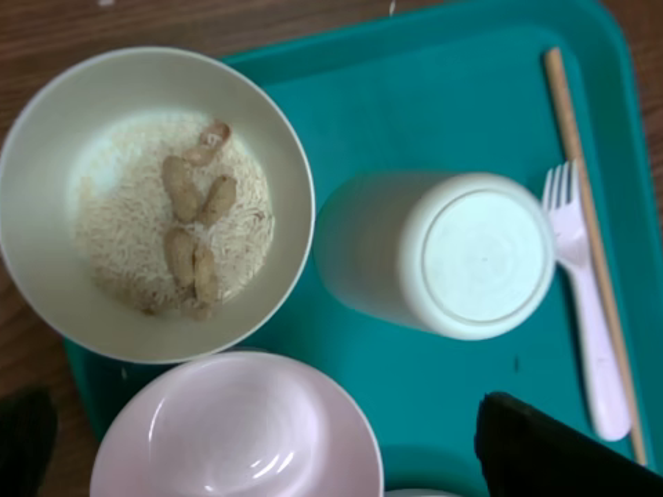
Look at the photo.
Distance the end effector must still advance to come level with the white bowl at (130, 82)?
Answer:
Around 122 millimeters
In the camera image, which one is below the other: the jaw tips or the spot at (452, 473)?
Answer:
The spot at (452, 473)
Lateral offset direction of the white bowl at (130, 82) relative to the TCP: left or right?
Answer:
Left
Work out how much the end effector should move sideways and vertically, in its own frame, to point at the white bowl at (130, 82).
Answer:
56 millimeters left; 54 millimeters up
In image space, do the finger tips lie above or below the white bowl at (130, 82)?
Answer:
Below
